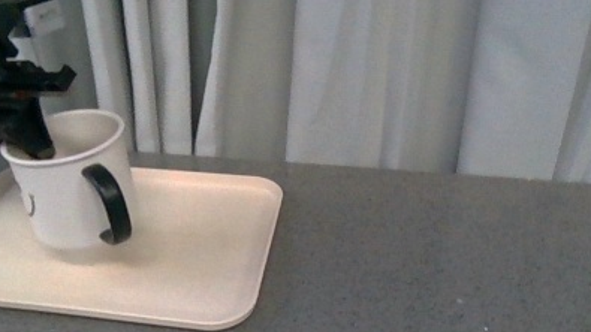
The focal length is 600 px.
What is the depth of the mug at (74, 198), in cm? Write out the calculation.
True size: about 11.7 cm
Edges: (57, 115), (86, 251)
Size in pixels = sqrt((86 - 57)^2 + (251 - 115)^2) = 139 px
Depth = focal length * true size / size in pixels = 600 * 11.7 / 139 = 50.5 cm
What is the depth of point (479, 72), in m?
0.579
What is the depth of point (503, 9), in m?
0.539
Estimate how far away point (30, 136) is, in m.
0.444
